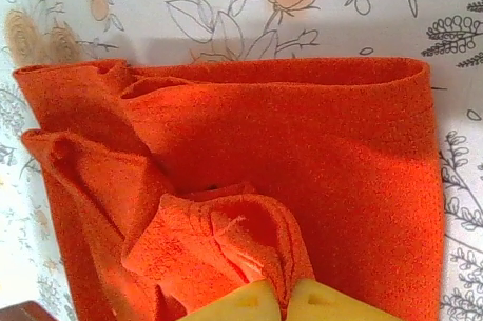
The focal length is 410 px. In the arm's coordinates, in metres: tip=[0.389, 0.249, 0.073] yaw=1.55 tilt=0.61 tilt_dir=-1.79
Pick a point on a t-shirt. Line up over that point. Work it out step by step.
T-shirt: at (306, 135)
Spot straight below the gripper: (369, 212)
Gap right in the image ≈ -0.021 m
Gap up in the image ≈ 0.024 m
Image right, in the arm's axes = (cos(yaw), sin(yaw)) = (cos(1.55), sin(1.55)) = (0.021, 1.000)
Image up, in the arm's axes = (-sin(yaw), cos(yaw)) = (-1.000, 0.021)
Move = gap right × image right + gap up × image up = -0.021 × (0.021, 1.000) + 0.024 × (-1.000, 0.021) = (-0.024, -0.020) m
Goal = tip + move = (0.389, 0.249) + (-0.024, -0.020) = (0.365, 0.229) m
Distance to move = √((-0.024)² + (-0.020)²) = 0.031 m
Lined up to begin with (within 0.02 m)? 0.031 ≥ 0.02, so no
